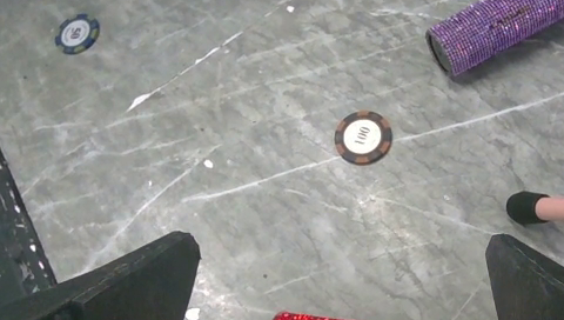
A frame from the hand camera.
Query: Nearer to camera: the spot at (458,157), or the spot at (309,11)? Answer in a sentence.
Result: Pretty sure it's the spot at (458,157).
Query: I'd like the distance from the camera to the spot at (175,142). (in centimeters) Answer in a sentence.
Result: It's 39.9 centimeters away.
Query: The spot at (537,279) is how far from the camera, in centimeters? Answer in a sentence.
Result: I'd say 10.2 centimeters.
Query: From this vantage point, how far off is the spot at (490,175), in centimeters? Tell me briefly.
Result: Looks like 31.7 centimeters.
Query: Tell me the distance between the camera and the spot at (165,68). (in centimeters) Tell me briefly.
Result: 43.2 centimeters from the camera.
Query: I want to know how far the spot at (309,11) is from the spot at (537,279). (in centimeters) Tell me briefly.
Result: Approximately 34.5 centimeters.
